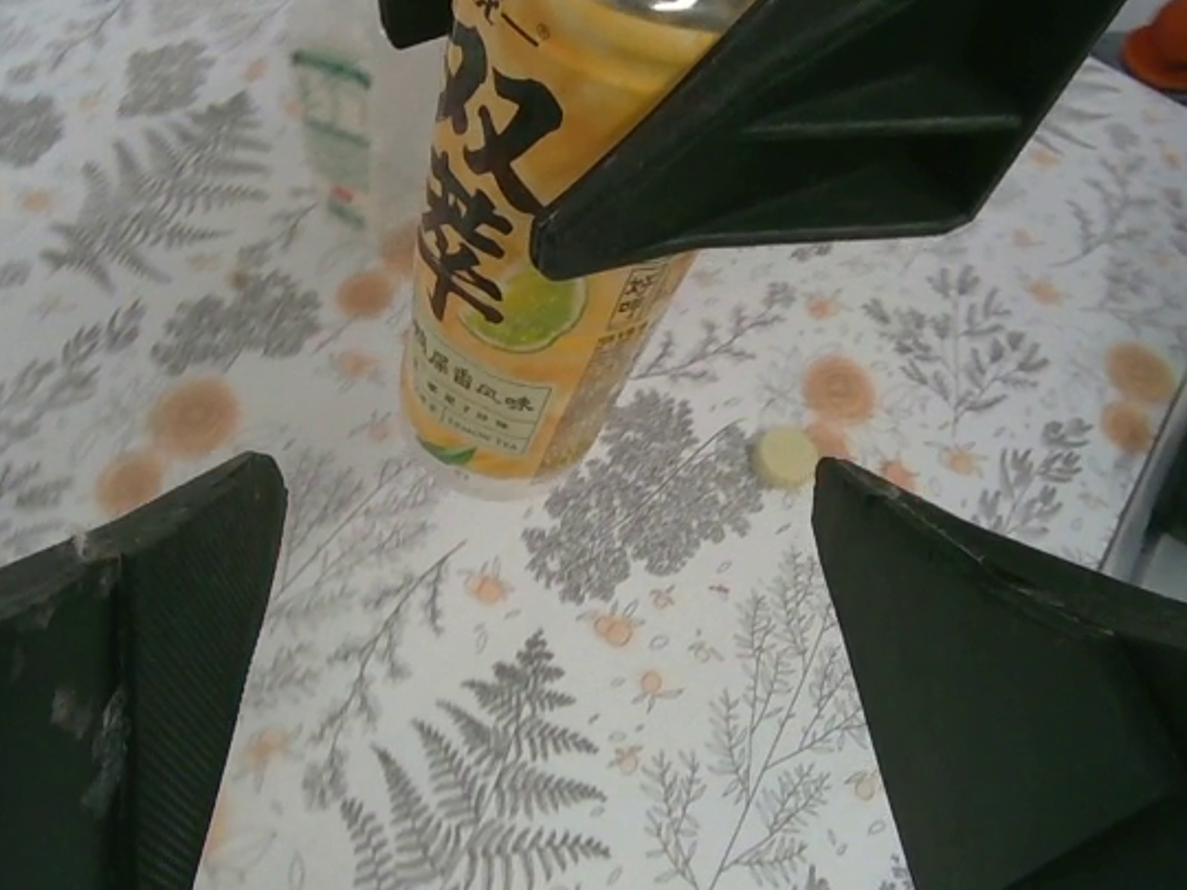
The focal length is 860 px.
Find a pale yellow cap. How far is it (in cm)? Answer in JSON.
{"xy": [788, 455], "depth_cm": 42.2}
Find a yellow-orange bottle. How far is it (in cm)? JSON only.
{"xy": [502, 253], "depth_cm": 16.7}
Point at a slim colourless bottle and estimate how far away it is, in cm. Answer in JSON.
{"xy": [352, 80], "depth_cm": 38.0}
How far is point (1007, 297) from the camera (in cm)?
50.0
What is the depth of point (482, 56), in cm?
14.0
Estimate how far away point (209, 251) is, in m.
0.462
